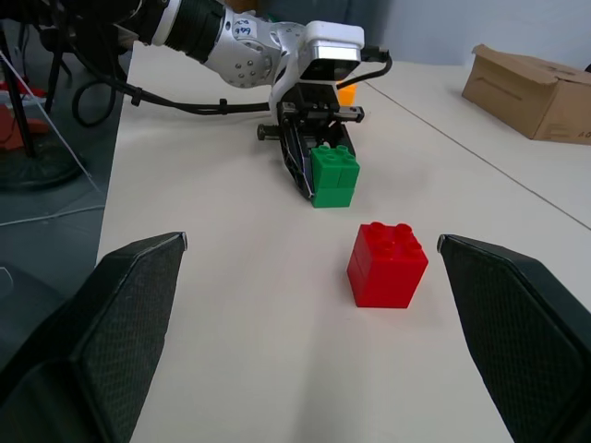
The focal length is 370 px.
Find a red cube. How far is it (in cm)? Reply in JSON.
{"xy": [388, 263], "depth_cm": 18.8}
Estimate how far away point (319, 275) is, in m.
0.220
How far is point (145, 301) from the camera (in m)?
0.074
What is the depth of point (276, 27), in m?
0.337
